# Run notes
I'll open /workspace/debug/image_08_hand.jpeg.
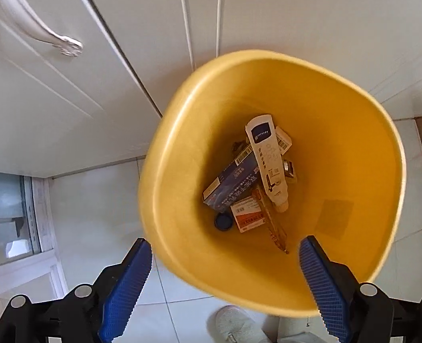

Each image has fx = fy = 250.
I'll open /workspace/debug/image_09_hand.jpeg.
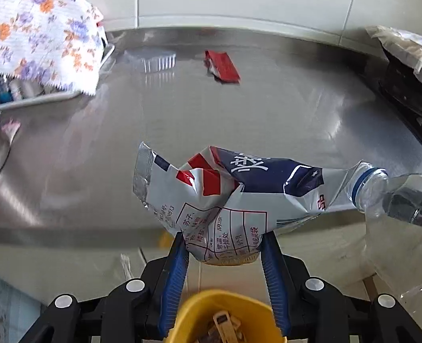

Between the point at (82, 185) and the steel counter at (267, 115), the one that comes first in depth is the point at (82, 185).
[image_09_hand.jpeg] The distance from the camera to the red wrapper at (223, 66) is 0.462 m.
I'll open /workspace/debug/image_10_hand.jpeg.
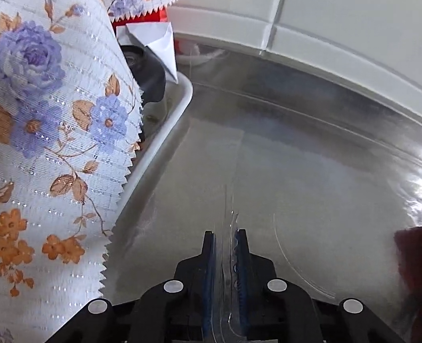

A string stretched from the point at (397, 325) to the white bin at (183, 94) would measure 0.249 m.
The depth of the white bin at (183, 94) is 0.199 m.
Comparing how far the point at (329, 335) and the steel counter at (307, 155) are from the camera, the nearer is the point at (329, 335).
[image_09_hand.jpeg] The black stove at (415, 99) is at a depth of 0.470 m.
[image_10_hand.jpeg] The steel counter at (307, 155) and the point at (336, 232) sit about 0.073 m from each other.
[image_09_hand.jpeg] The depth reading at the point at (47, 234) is 0.212 m.
